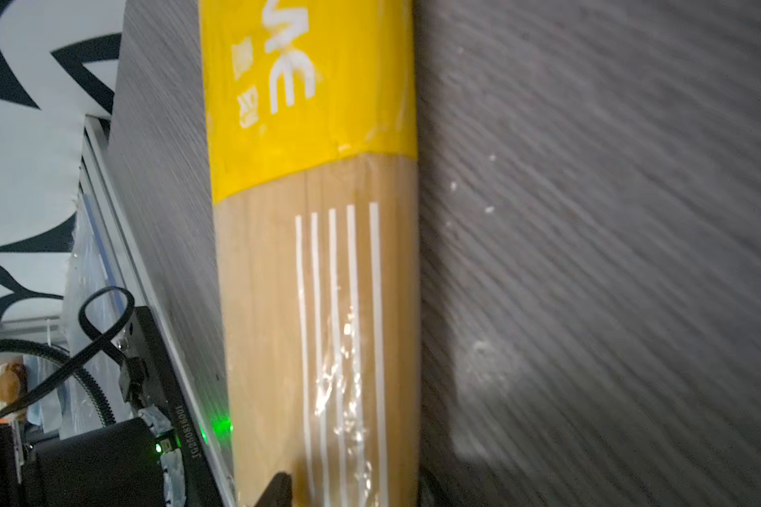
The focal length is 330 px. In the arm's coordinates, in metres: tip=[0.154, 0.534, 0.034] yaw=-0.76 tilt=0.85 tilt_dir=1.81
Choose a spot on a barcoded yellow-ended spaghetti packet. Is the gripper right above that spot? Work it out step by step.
Barcoded yellow-ended spaghetti packet: pixel (307, 64)
Where the gripper would land: (351, 488)
Gap right in the picture ≈ -0.004 m
Gap up in the picture ≈ 0.106 m
Picture right, in the arm's axes = (cos(yaw), sin(yaw)) = (cos(-0.76), sin(-0.76)) = (0.725, -0.689)
Picture up, in the arm's axes = (-sin(yaw), cos(yaw)) = (0.689, 0.725)
Move = gap right × picture right + gap up × picture up = -0.004 × (0.725, -0.689) + 0.106 × (0.689, 0.725) = (0.070, 0.080) m
Target = tip + move = (0.154, 0.534) + (0.070, 0.080) = (0.224, 0.614) m
Length of the move = √(0.070² + 0.080²) = 0.106 m
Lined up (within 0.02 m)? 0.106 ≥ 0.02, so no
